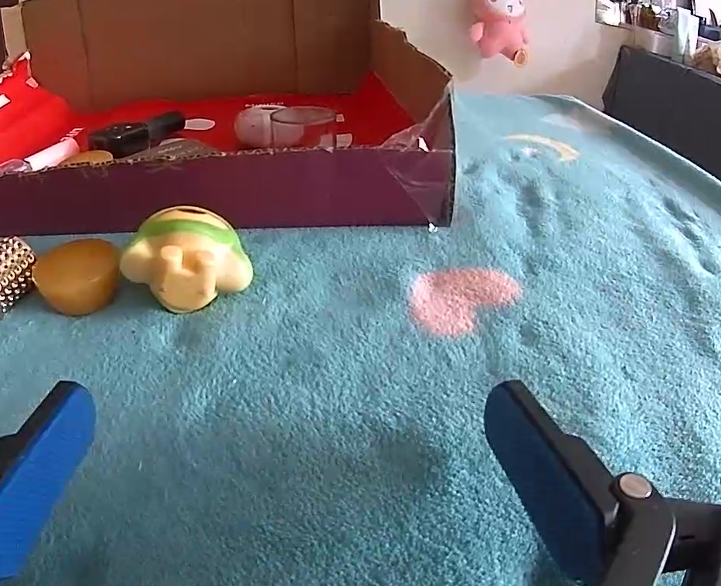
| closest between the toy seen at (188, 266) and point (425, 285) | The toy seen at (188, 266) |
| estimated depth of point (464, 22) | 1.105 m |
| closer: point (146, 287) or point (664, 461) | Point (664, 461) |
| depth of point (4, 427) | 0.111 m |
| additional distance point (431, 120) beyond point (418, 424) | 0.054 m |
